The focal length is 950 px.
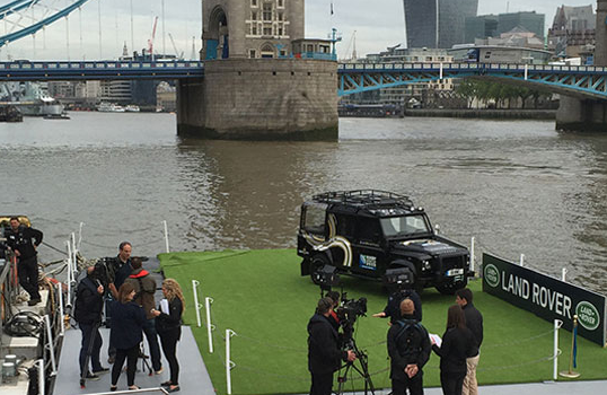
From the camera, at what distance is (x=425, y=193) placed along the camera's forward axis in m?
47.2

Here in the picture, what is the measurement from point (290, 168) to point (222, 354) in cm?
4432

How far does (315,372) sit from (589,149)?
7223 centimetres

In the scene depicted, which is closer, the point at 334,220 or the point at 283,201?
the point at 334,220

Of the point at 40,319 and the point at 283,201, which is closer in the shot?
the point at 40,319

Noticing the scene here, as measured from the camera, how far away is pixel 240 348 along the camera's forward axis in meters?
14.7

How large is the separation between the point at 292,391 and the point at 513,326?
5.17m

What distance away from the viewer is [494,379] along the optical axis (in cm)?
1315

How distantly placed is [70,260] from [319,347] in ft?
32.0

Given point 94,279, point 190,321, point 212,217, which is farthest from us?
point 212,217

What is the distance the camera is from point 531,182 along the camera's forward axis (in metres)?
52.4

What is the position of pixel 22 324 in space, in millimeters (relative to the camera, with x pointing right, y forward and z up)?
(-4271, 14472, -1927)

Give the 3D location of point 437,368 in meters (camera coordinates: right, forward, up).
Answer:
(1.94, 13.72, -2.48)

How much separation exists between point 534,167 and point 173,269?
144 ft

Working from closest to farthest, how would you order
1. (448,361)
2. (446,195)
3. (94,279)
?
(448,361) < (94,279) < (446,195)

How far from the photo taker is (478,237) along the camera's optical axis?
33726 mm

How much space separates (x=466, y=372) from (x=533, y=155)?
6466 cm

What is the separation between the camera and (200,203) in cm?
4293

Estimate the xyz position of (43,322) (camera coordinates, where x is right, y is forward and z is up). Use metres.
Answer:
(-4.04, 14.83, -1.94)

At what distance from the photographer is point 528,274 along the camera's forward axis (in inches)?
673

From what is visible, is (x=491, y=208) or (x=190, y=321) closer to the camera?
(x=190, y=321)

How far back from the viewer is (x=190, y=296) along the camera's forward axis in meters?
19.0

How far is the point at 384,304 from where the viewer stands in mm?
17909
